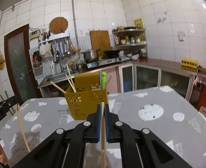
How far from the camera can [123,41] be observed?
5.602 ft

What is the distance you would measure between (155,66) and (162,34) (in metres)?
0.810

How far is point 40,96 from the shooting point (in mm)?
1402

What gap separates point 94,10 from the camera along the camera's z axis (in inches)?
55.60

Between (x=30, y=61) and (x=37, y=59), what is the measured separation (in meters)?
0.210

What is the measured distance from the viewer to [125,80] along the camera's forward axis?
1509 mm

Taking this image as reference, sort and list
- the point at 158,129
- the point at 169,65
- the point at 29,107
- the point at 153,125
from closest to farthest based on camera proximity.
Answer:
the point at 158,129, the point at 153,125, the point at 29,107, the point at 169,65

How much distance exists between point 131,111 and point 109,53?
1.291m

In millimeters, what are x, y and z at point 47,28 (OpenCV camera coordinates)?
(-1013, -1018, 1125)

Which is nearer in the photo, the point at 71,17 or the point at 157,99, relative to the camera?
the point at 157,99

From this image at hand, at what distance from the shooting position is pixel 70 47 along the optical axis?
55.58 inches

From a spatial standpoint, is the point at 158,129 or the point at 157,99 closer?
the point at 158,129

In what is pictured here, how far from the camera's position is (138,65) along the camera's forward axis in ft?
4.522

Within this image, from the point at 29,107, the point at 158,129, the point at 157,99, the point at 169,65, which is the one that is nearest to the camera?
the point at 158,129

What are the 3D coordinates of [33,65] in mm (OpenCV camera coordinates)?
(-1270, -334, 1198)

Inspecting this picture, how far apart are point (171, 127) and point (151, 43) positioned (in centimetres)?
183.7

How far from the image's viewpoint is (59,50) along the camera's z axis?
133.2 centimetres

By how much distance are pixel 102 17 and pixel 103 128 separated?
2.104m

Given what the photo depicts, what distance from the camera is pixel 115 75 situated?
1.450 meters

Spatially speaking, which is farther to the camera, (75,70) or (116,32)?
(116,32)

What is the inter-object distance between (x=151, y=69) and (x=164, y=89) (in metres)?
0.863

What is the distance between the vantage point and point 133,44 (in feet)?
5.239

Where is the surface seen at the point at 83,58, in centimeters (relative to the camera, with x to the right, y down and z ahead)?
(-37.7, -49.2, 159.5)
